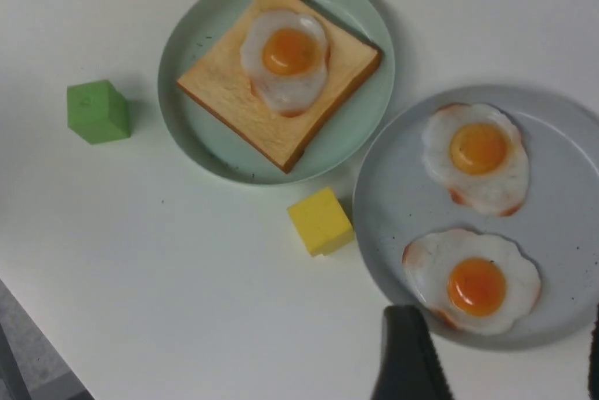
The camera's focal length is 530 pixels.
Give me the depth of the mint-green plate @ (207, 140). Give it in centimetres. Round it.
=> Close to 43 cm.
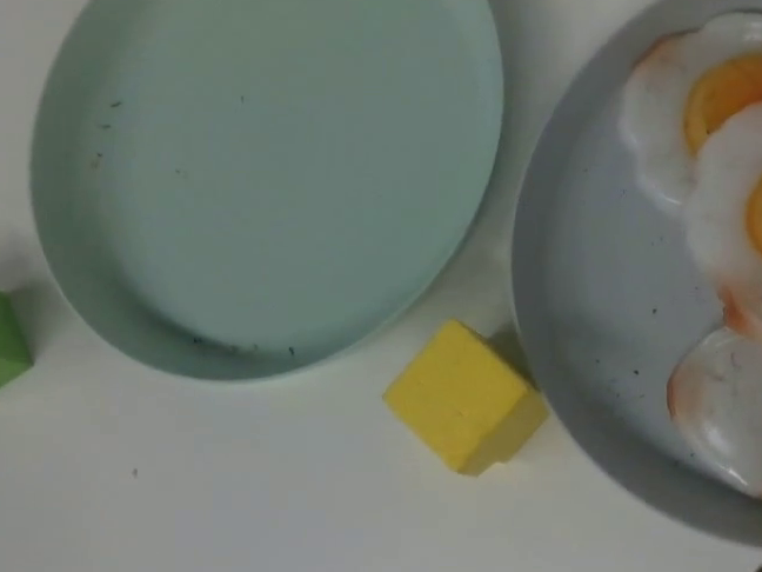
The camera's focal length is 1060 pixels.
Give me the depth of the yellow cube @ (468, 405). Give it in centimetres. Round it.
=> Close to 32 cm.
